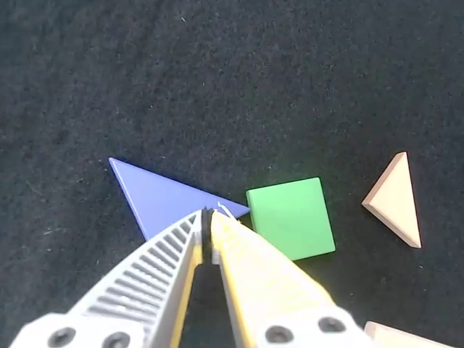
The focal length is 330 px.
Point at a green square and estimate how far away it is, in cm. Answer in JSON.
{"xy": [291, 218], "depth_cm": 15.0}
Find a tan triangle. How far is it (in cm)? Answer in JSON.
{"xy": [396, 200], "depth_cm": 16.3}
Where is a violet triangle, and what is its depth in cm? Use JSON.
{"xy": [156, 196], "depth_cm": 14.4}
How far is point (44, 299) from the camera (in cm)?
13.6
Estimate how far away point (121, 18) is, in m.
0.159
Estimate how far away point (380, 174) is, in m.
0.172
